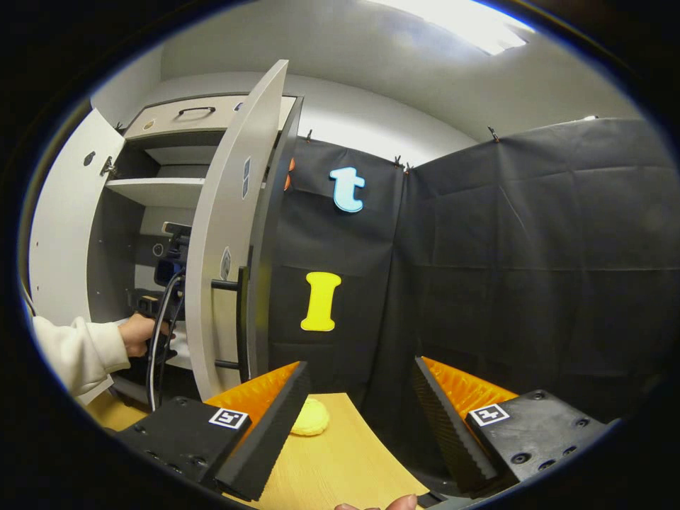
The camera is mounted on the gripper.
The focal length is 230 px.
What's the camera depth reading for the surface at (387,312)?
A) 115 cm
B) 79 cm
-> A
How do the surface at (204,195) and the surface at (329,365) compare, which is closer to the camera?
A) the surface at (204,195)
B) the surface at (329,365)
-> A
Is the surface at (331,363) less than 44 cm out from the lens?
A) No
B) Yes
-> A
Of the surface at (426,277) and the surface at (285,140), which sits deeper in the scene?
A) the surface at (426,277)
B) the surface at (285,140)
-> A
